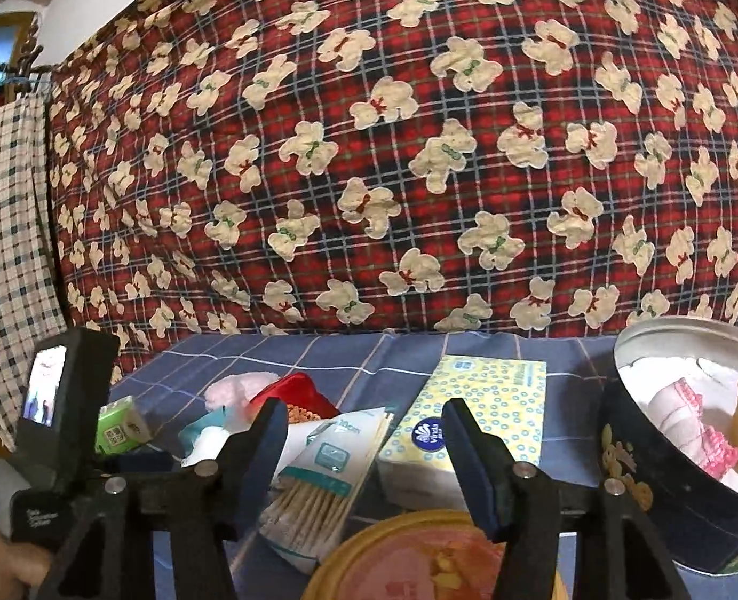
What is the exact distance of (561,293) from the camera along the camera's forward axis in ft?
1.192

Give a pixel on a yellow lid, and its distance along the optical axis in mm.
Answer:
(413, 582), 93 mm

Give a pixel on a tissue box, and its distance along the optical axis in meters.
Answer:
[501,412], 0.186 meters

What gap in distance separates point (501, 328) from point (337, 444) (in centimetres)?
30.4

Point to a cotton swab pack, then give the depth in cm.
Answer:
(317,486), 15.9 cm

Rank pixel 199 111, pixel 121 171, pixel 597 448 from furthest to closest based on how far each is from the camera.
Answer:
pixel 121 171, pixel 199 111, pixel 597 448

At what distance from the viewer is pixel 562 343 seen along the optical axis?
357mm

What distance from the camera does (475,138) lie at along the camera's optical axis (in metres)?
0.314

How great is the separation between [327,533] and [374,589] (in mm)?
59

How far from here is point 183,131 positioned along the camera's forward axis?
39.2 centimetres

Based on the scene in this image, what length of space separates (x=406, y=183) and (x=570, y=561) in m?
0.373

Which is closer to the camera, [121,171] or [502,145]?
[502,145]

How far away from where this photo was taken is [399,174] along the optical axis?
0.348m

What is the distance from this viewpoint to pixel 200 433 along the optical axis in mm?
237

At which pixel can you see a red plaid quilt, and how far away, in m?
(413, 139), 0.329 m

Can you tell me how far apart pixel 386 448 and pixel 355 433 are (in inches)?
0.84

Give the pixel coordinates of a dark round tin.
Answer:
(680, 486)

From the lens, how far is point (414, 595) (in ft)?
0.285

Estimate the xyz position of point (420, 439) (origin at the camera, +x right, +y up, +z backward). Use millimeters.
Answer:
(31, -82, -179)

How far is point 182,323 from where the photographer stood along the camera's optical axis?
1.898 feet

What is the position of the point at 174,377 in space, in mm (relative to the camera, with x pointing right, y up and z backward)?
(-274, -105, -394)

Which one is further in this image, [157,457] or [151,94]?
[151,94]
